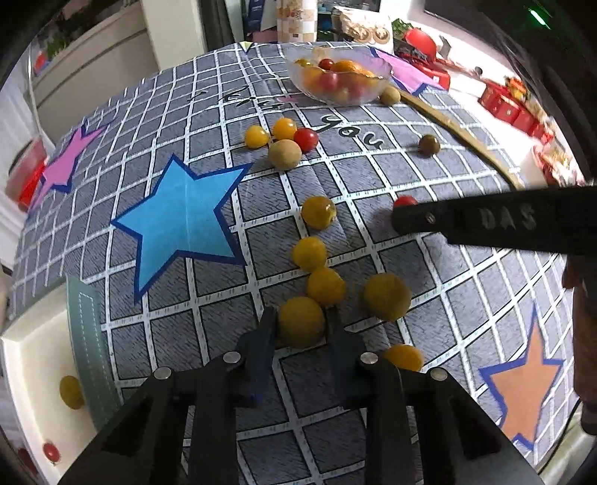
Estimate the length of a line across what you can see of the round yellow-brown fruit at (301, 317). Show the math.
Actual size ≈ 2.8 cm
Edges: (300, 296), (303, 348)
Size in pixels = √((303 - 300)² + (348 - 296)²) = 52 px
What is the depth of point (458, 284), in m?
0.138
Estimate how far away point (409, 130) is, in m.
0.205
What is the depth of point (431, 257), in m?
0.146
